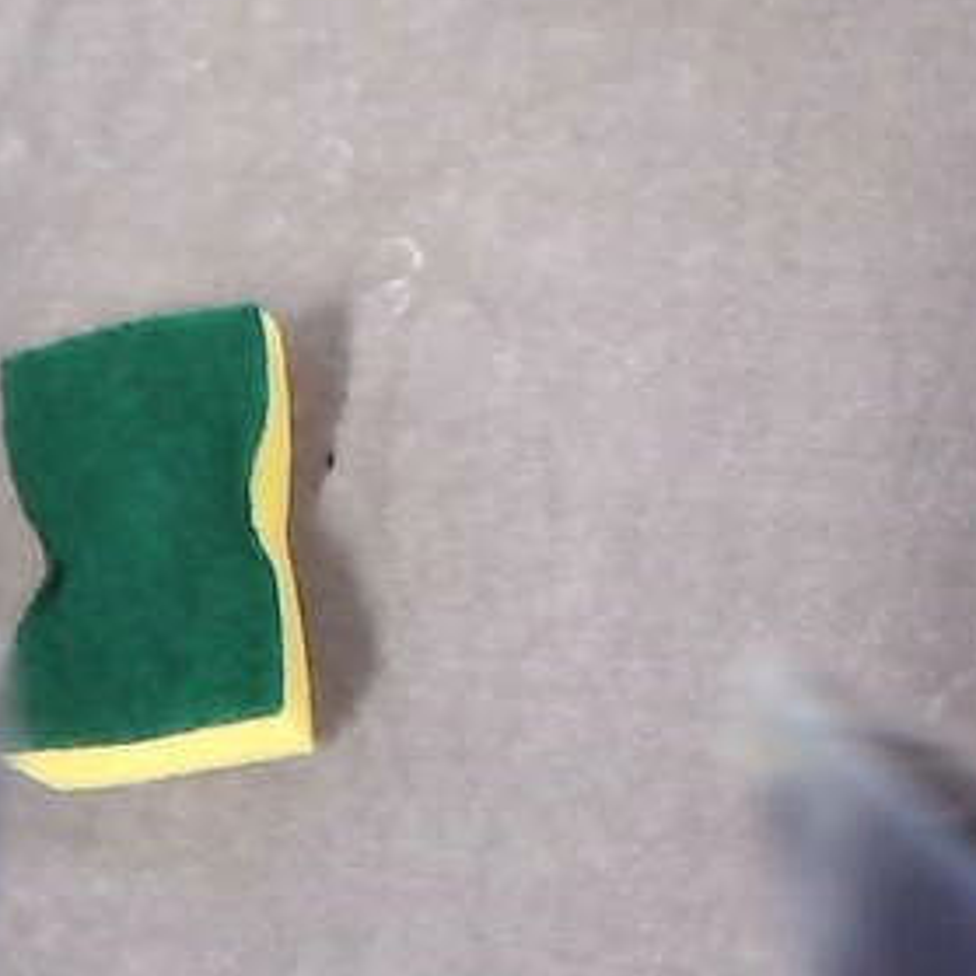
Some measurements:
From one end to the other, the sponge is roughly 10.3 centimeters.
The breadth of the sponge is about 5.6 centimeters.
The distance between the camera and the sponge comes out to 35.6 centimeters.
